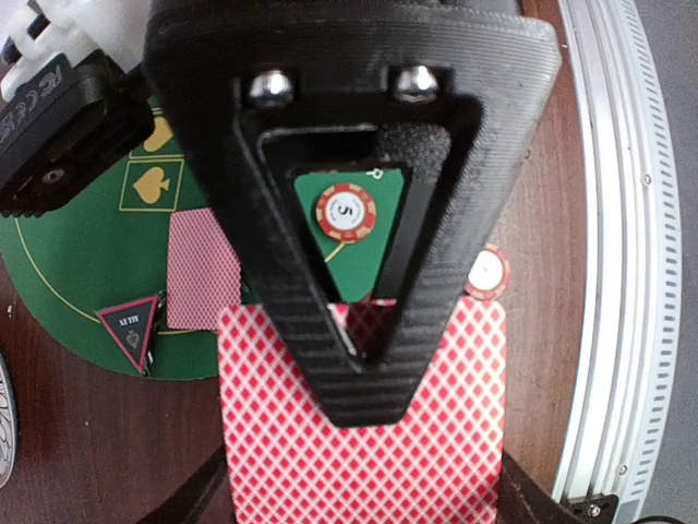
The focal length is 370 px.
(1) Say the depth of pixel [598, 317].
a. 13 cm
b. 26 cm
Solution: b.
(2) What depth does the camera see pixel [580, 222] at?
a. 44 cm
b. 27 cm
c. 71 cm
Solution: b.
(3) Quick one: depth of pixel [227, 283]?
a. 94 cm
b. 48 cm
c. 24 cm
d. 12 cm
Solution: c.
(4) Okay, pixel [168, 471] versus pixel [320, 394]: which one's closer to the camera?
a. pixel [168, 471]
b. pixel [320, 394]
Solution: b.
(5) I'm trying to tell which is farther from the camera, pixel [286, 466] or pixel [593, 442].
a. pixel [593, 442]
b. pixel [286, 466]
Solution: a.
(6) how far is pixel [168, 471] from pixel [286, 466] in real life
a. 15 cm
b. 5 cm
c. 9 cm
d. 25 cm
Solution: d.
